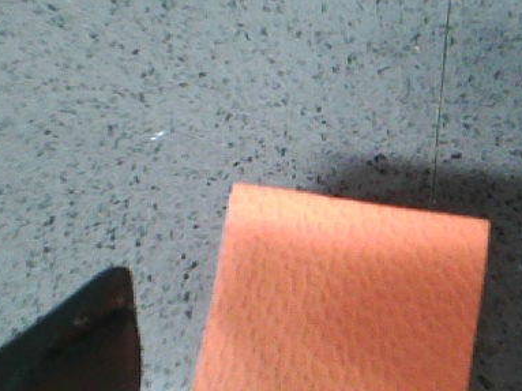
offset from gripper axis to the orange block = left: 5 millimeters; down: 27 millimeters
gripper advance to level with the orange block = 22 millimeters
